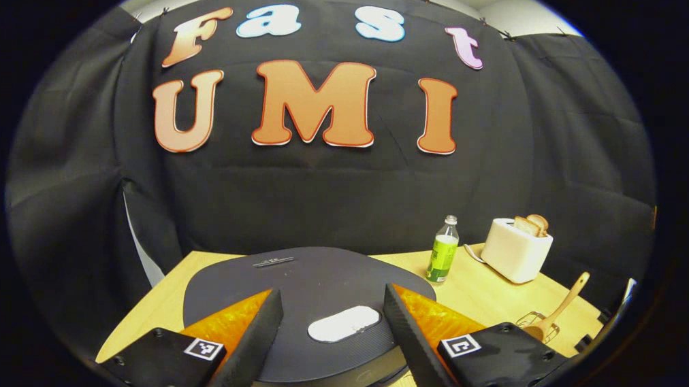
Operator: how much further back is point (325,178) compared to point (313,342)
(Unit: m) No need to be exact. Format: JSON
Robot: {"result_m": 0.55}
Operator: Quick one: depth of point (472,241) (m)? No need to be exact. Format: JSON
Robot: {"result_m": 0.82}
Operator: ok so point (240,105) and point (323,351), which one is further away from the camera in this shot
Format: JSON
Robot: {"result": "point (240,105)"}
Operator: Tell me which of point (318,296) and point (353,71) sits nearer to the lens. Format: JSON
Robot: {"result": "point (318,296)"}
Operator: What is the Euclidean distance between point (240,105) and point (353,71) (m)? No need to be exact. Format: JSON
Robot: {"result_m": 0.37}
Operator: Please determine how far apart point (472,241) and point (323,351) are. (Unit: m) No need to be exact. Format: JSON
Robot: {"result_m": 0.93}
